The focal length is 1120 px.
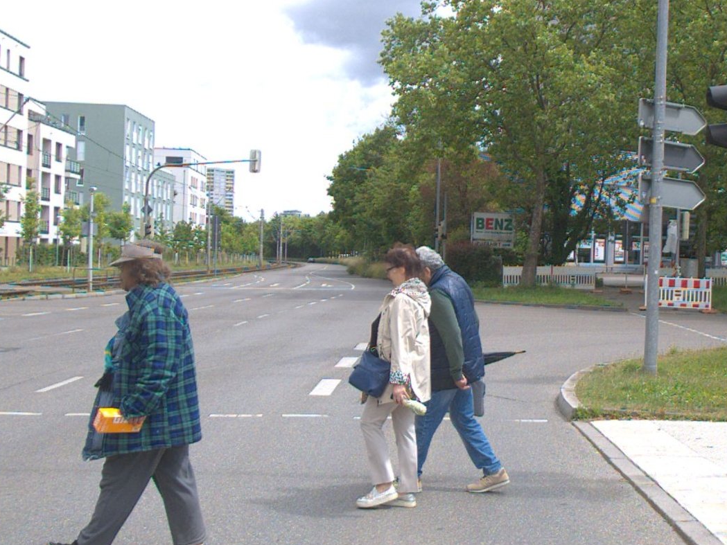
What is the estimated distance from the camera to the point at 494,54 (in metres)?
41.5

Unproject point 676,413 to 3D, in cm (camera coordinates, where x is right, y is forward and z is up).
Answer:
(306, 1078, -132)

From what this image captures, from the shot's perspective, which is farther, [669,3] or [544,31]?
[544,31]

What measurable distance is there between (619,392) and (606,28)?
34.9 metres

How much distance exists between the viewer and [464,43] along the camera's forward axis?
43937 millimetres

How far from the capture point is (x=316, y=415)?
11032mm

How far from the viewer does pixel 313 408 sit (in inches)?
451

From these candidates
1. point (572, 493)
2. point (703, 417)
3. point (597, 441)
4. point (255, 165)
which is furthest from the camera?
point (255, 165)

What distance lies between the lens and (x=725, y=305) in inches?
1448

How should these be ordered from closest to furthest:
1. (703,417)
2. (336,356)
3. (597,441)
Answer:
(597,441), (703,417), (336,356)

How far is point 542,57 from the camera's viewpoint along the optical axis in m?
41.8

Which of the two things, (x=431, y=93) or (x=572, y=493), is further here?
(x=431, y=93)

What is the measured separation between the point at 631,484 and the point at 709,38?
35569 millimetres

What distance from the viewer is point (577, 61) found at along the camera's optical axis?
43.5 meters

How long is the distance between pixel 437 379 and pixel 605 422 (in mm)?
4014

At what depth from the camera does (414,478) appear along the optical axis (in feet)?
23.0

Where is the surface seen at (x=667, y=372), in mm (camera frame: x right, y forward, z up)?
(3841, 13926, -1213)

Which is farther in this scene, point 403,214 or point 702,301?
point 403,214

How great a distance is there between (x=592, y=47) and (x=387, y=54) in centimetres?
811

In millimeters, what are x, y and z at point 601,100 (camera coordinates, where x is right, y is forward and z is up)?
(8282, 38499, 5722)

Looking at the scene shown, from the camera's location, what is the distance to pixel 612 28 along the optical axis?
1833 inches

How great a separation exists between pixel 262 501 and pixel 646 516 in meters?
2.44

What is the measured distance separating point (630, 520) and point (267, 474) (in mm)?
2710
